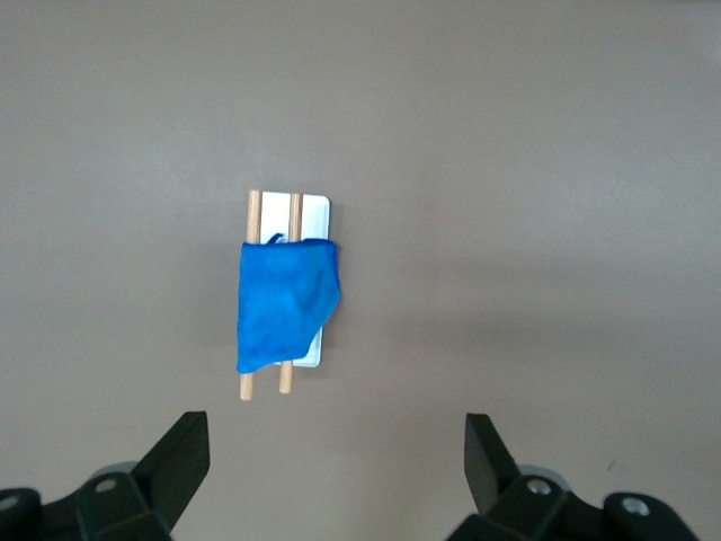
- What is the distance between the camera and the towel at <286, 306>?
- 509 mm
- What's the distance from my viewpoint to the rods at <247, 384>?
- 512 mm
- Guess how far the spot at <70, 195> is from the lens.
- 610 mm
